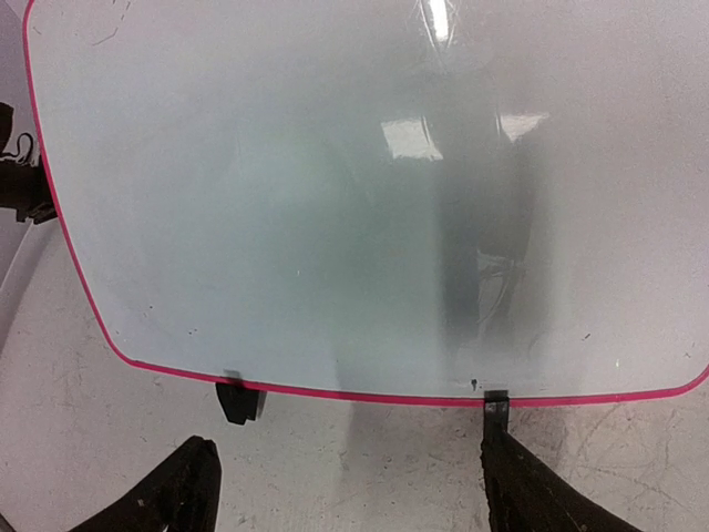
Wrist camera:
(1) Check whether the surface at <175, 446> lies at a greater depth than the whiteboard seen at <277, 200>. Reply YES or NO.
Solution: YES
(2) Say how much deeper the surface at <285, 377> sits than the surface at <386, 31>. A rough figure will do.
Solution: It's 4 inches farther away.
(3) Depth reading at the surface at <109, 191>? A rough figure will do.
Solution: I'd estimate 8 inches.
